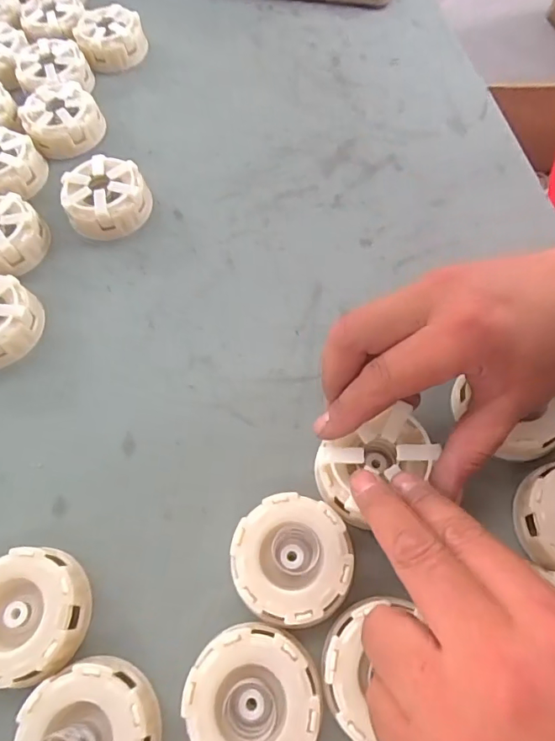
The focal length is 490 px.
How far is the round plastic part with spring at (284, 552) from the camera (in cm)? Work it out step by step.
Edges: (289, 492), (289, 629)
Physical span ≈ 7.1 cm
Span in pixels = 629 − 492 = 137 px
Depth = focal length × physical span / span in pixels = 490 × 7.1 / 137 = 25.4 cm
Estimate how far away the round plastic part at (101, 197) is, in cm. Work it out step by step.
Edges: (60, 197), (152, 197)
Physical span ≈ 6.8 cm
Span in pixels = 152 − 60 = 92 px
Depth = focal length × physical span / span in pixels = 490 × 6.8 / 92 = 36.2 cm
